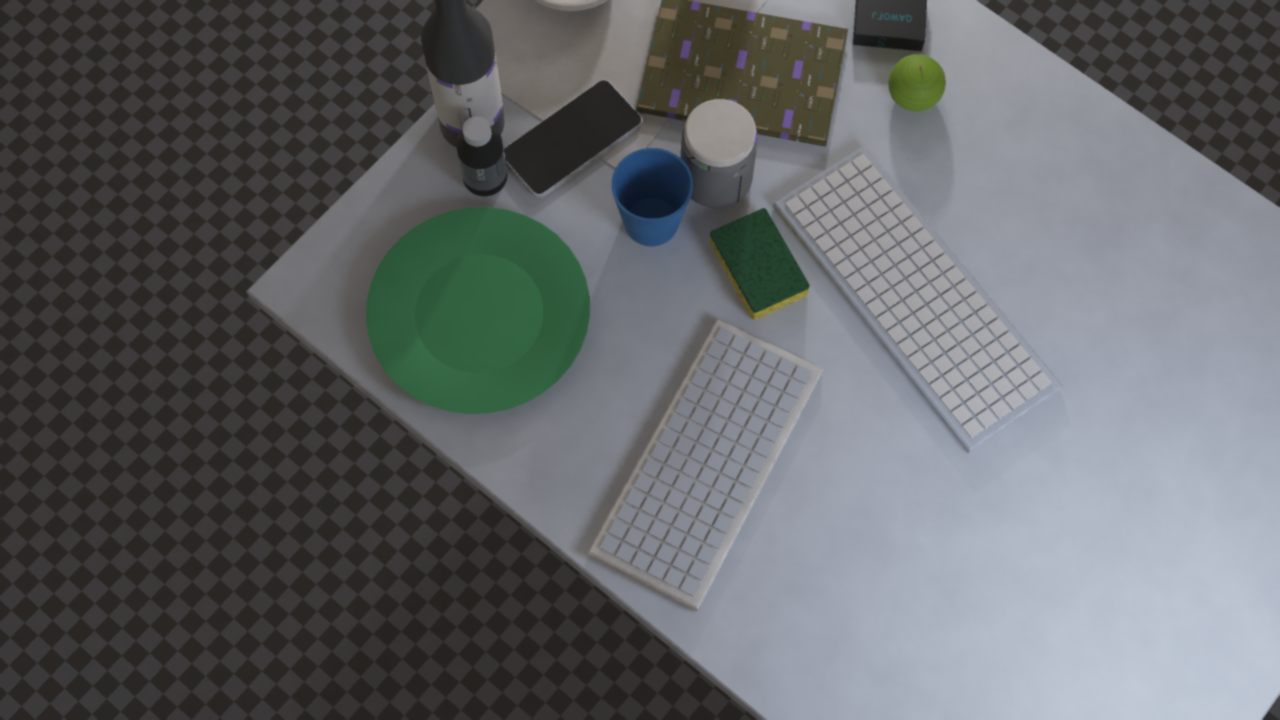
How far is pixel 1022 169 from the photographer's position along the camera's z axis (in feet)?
6.529

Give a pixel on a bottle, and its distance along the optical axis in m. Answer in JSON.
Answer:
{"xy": [481, 157], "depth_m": 1.897}

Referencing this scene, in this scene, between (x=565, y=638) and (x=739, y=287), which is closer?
(x=739, y=287)

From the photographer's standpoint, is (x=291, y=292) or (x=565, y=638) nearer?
(x=291, y=292)

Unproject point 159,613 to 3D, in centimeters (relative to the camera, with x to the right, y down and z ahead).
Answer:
(-69.1, 36.5, 248.7)

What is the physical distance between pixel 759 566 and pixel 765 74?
1.921 feet

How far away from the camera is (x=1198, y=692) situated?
1.775m

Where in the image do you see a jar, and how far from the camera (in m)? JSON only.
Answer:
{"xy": [719, 152], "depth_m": 1.869}

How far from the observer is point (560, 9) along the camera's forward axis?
2.021 metres

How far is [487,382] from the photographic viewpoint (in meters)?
1.886

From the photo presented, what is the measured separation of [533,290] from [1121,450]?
66.6 cm

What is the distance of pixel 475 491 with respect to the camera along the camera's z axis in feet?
8.377

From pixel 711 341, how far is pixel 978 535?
0.354 metres

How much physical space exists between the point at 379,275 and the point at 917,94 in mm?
642

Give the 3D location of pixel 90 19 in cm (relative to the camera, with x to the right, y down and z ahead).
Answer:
(-90.3, -56.0, 284.1)

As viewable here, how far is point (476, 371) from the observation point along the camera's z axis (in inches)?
74.60

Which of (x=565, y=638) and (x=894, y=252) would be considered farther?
(x=565, y=638)

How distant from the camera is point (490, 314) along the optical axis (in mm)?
1919

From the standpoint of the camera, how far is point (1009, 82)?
6.663 ft
